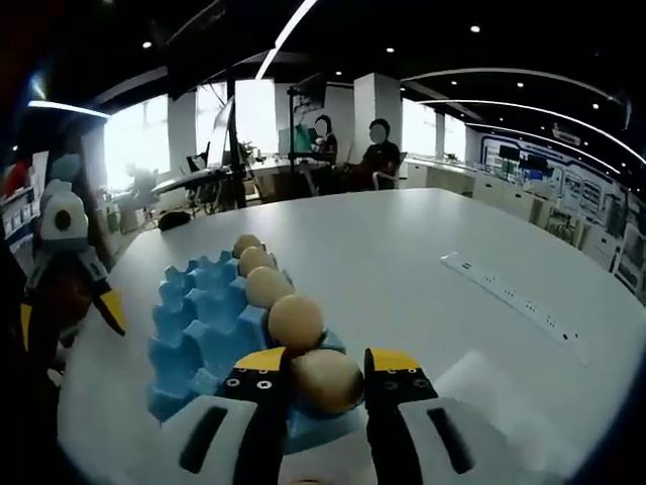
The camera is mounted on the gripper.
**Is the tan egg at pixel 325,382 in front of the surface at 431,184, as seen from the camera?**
Yes

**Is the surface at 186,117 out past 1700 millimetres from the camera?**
Yes

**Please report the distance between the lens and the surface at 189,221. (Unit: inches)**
19.7 inches

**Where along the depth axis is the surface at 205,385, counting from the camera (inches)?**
3.8 inches

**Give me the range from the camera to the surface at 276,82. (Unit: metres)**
3.508 metres

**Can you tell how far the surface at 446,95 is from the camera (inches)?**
149.1 inches

